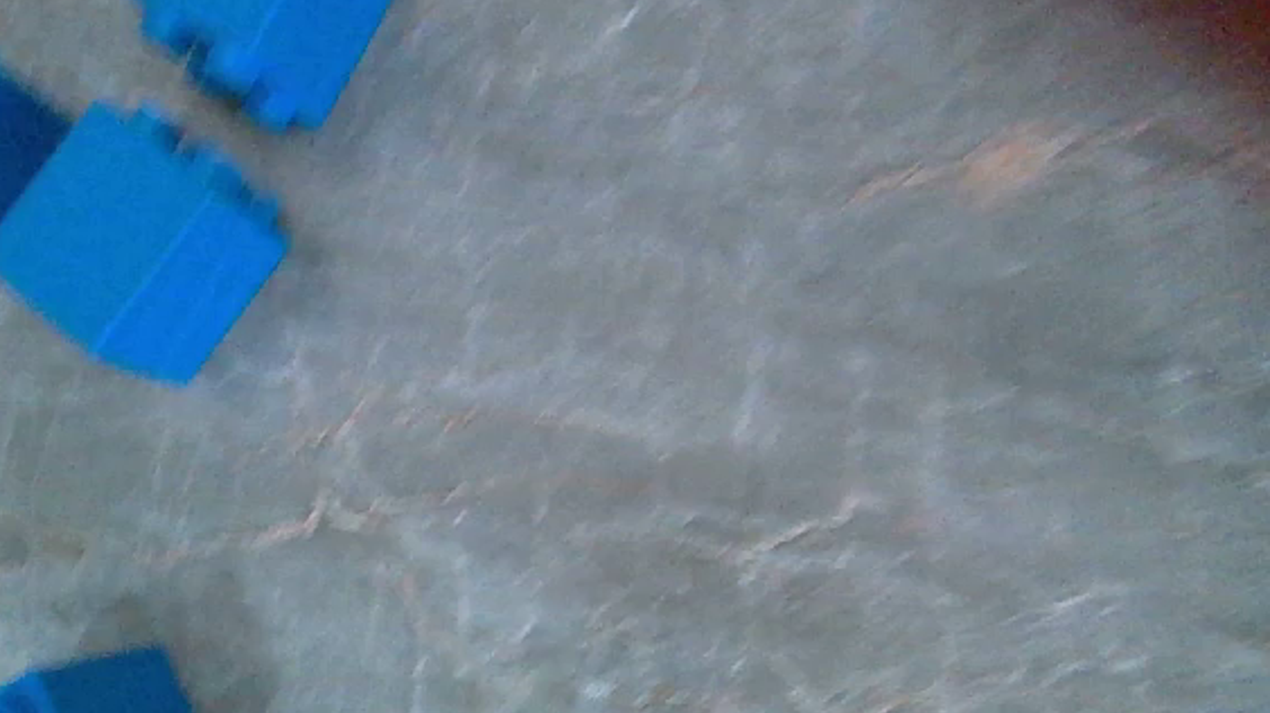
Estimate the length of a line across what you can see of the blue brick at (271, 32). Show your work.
Physical span ≈ 4.5 cm
Edges: (145, 32), (373, 32)
Span in pixels = 373 - 145 = 228 px
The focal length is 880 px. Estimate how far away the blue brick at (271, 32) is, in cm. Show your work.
Distance = focal length * physical span / span in pixels = 880 * 4.5 / 228 = 17.4 cm
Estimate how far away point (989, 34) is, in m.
0.173
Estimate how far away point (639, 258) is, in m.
0.179
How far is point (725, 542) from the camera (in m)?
0.172
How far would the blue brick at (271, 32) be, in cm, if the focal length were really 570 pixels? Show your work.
Distance = focal length * physical span / span in pixels = 570 * 4.5 / 228 = 11.2 cm
